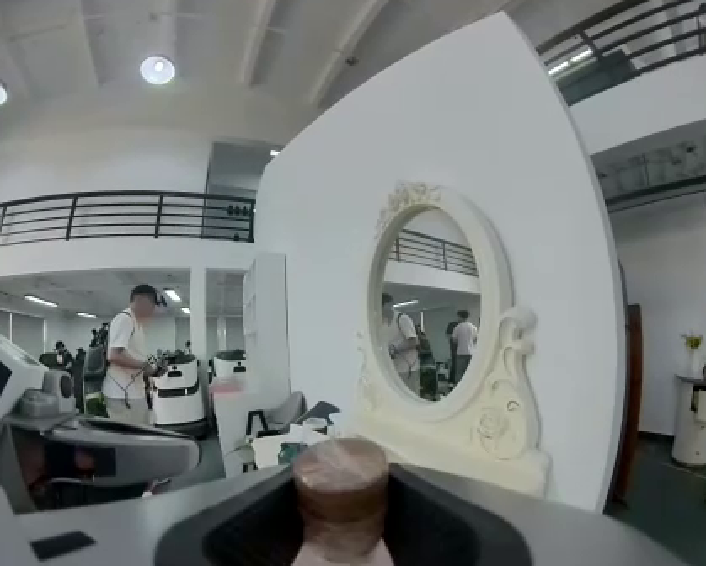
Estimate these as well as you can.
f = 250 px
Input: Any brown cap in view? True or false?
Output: True.
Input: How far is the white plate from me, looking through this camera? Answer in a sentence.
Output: I can't answer that: there isn't a white plate in the photo.
